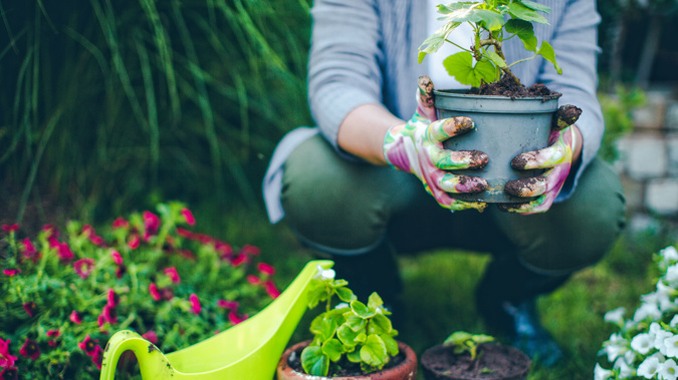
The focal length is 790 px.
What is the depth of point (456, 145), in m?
0.900
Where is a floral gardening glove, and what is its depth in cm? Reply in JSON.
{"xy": [432, 153], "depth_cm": 90.5}
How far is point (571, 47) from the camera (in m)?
1.155
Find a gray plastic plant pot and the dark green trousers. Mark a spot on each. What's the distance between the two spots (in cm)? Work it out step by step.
Gray plastic plant pot: pixel (497, 135), depth ≈ 87.9 cm
Dark green trousers: pixel (424, 226), depth ≈ 122.1 cm
Offset in the image plane ≈ 12.5 cm
Depth offset = 122.1 − 87.9 = 34.2 cm
Straight-line distance = √(offset in the image plane² + depth offset²) = √(12.5² + 34.2²) = 36.4 cm
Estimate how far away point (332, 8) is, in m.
1.175
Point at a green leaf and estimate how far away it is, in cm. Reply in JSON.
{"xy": [468, 69], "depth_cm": 92.6}
